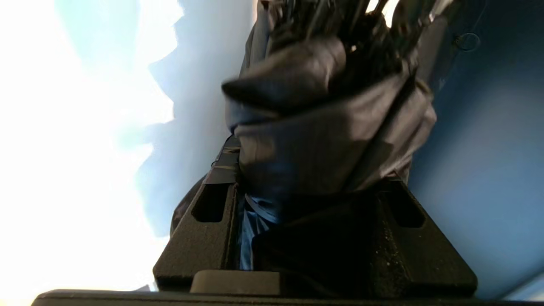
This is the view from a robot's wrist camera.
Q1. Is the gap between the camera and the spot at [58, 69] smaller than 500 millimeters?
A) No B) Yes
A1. B

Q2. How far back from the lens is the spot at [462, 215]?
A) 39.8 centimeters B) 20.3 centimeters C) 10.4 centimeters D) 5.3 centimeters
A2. A

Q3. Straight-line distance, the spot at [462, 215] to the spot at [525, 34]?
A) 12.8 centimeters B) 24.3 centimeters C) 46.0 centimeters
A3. B

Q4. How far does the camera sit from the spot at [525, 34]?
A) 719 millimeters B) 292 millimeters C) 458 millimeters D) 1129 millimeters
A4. B

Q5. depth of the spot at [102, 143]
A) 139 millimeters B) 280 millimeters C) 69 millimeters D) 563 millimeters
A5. B

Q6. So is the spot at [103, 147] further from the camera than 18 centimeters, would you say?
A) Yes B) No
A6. A

